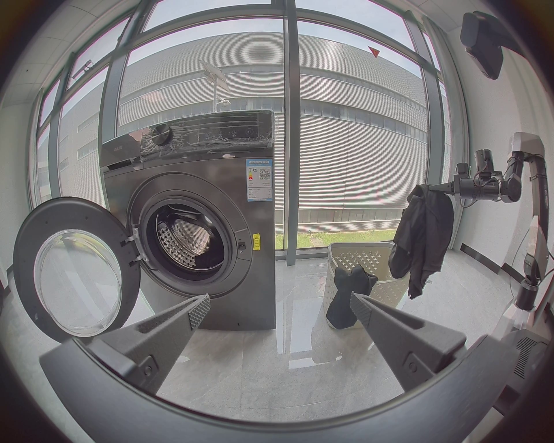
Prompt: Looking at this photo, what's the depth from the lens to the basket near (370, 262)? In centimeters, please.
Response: Around 70.3 cm.

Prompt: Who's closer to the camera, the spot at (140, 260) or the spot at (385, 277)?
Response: The spot at (140, 260).

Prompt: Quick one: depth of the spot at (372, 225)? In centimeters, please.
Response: Around 123.4 cm.

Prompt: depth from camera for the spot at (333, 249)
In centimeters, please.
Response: Around 69.4 cm.

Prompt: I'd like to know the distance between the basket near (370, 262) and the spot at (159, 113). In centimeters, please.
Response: Around 167.8 cm.

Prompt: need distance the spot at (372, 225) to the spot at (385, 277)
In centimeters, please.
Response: Around 69.1 cm.

